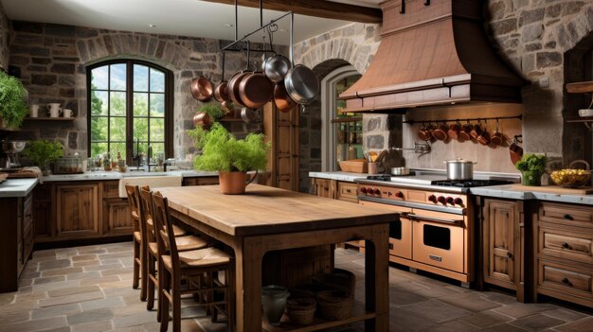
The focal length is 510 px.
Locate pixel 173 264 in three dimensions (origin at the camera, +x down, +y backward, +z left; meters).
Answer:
(0.62, -3.24, 0.78)

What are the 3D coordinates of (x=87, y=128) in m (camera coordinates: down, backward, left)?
(-0.55, -7.44, 3.03)

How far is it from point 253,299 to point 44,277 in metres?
3.16

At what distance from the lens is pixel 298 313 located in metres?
3.16

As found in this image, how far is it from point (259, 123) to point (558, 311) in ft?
17.9

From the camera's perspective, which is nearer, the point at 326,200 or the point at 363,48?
the point at 326,200

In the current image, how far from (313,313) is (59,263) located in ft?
12.0

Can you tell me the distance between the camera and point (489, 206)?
451 centimetres

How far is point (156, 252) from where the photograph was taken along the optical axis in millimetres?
3727

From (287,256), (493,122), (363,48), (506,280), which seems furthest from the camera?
(363,48)

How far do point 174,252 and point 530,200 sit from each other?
2868 mm

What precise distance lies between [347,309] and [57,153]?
192 inches

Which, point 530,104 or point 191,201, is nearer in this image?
point 191,201

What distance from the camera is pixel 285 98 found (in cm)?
423

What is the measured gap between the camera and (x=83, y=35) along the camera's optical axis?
7.12 metres

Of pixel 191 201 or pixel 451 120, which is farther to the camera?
pixel 451 120

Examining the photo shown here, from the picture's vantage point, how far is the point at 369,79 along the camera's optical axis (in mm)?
5953

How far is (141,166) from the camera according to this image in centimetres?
757

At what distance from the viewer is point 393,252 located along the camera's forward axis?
17.8ft

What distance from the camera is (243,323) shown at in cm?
285

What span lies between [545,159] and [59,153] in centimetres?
566

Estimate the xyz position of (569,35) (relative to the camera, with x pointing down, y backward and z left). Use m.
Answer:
(-1.16, -4.54, -2.42)

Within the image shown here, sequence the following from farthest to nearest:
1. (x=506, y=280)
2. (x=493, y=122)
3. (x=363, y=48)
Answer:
(x=363, y=48) > (x=493, y=122) > (x=506, y=280)
